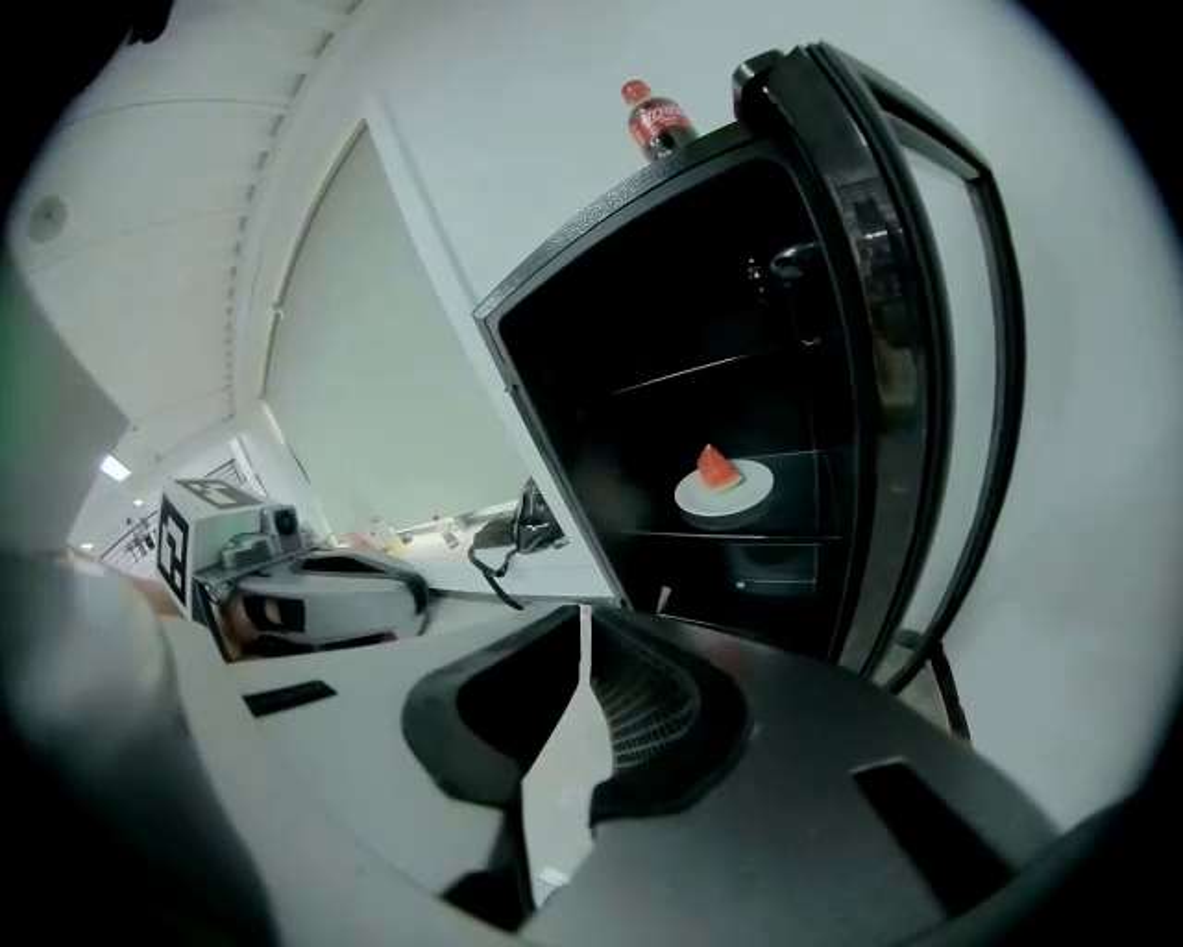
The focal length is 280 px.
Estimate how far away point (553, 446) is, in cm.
37.4
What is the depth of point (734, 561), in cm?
66.3
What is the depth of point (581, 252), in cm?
20.8
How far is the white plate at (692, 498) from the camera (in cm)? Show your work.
True size ≈ 15.8 cm
Edge pixels: (677, 501), (773, 478)
Size in pixels = √((773 − 677)² + (501 − 478)²) = 99 px
Distance from the camera = focal length × true size / size in pixels = 280 × 15.8 / 99 = 44.7 cm
